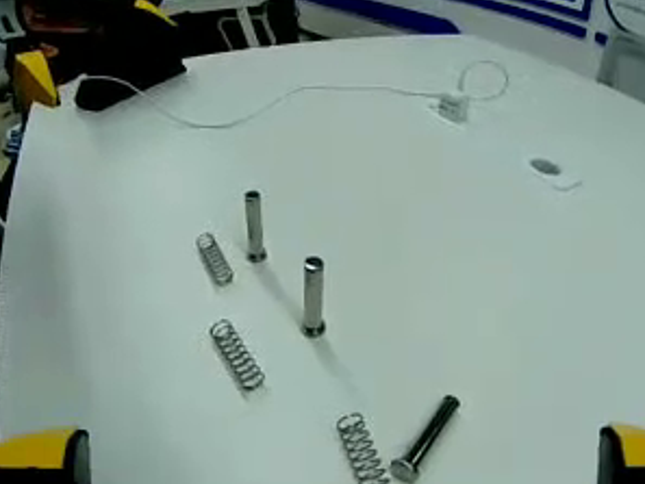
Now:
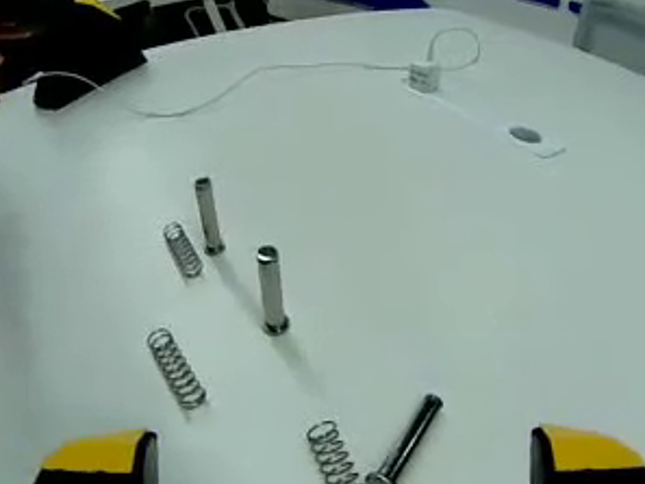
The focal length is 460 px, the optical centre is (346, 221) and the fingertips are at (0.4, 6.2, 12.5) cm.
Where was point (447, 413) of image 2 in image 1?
[462, 412]
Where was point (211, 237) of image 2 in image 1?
[255, 245]
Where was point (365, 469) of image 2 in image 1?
[389, 457]
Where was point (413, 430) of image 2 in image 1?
[432, 426]
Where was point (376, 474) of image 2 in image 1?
[400, 460]
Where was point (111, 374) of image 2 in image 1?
[156, 366]
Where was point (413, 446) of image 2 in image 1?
[432, 439]
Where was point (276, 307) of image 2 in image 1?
[316, 311]
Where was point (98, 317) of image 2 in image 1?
[144, 313]
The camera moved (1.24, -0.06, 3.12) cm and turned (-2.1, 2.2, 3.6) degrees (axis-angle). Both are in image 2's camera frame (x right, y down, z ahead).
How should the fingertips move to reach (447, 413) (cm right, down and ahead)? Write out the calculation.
In image 1: (462, 412)
Lens distortion: too large to triangulate
Estimated depth ≈ 22.2 cm
Right of the camera ≈ 5.3 cm
Down from the camera ≈ 10.1 cm
From the fingertips = (right, down, depth) - fingertips = (5.3, 10.1, 22.2) - (0.4, 6.2, 12.5) = (4.9, 3.9, 9.7) cm
Between the fingers? no
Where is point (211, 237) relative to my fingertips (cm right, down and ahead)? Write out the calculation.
In image 1: (255, 245)
Lens distortion: too large to triangulate
Estimated depth ≈ 31.5 cm
Right of the camera ≈ -9.5 cm
Down from the camera ≈ 1.2 cm
From the fingertips = (right, down, depth) - fingertips = (-9.5, 1.2, 31.5) - (0.4, 6.2, 12.5) = (-9.9, -5.0, 19.0) cm
Between the fingers? no
